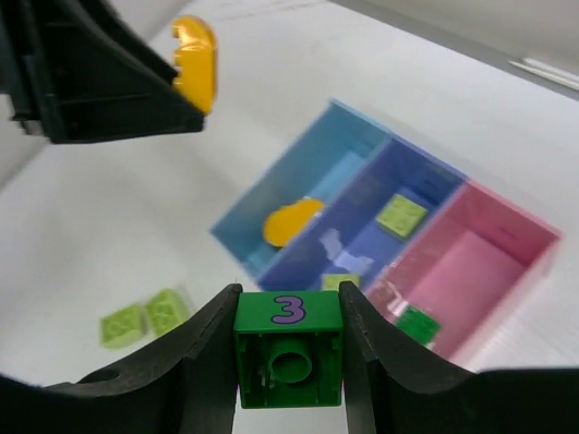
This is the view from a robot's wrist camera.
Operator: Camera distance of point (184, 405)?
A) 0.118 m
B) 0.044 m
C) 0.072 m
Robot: C
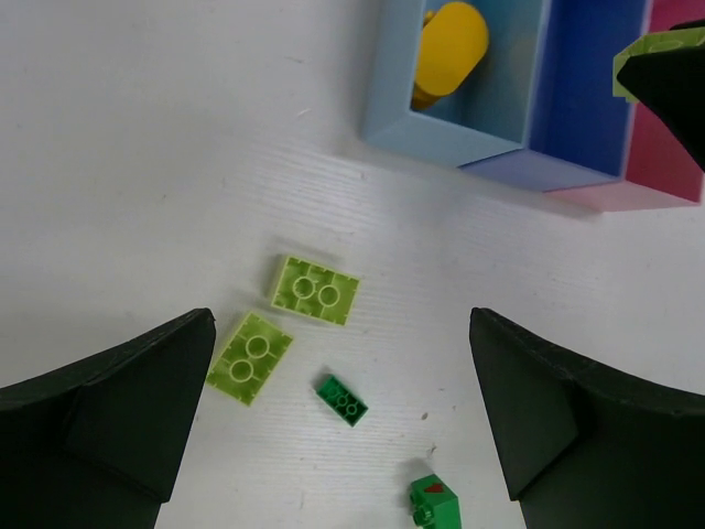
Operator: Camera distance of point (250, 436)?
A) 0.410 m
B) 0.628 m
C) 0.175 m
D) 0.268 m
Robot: D
